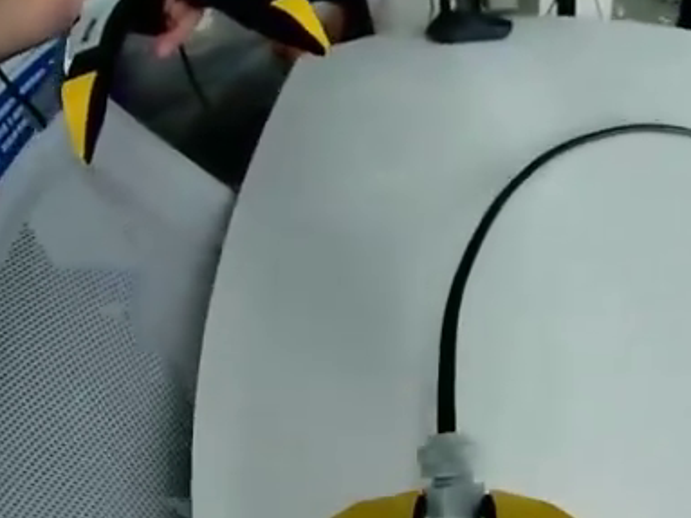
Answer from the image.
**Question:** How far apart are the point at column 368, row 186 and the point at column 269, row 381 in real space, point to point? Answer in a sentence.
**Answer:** The Euclidean distance from the point at column 368, row 186 to the point at column 269, row 381 measures 14.3 centimeters.

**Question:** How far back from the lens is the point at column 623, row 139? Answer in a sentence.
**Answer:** From the viewpoint of this photo, the point at column 623, row 139 is 22.2 centimeters away.

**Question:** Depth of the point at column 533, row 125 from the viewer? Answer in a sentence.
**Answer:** The estimated depth of the point at column 533, row 125 from the camera is 25.5 centimeters.

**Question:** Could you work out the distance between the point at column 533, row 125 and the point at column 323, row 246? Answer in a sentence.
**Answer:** Measured point to point, the point at column 533, row 125 and the point at column 323, row 246 are 18.0 centimeters apart.

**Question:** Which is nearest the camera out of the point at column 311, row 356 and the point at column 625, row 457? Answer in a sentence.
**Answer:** Comparing the point at column 311, row 356 with the point at column 625, row 457, the nearer to the camera is the point at column 625, row 457.

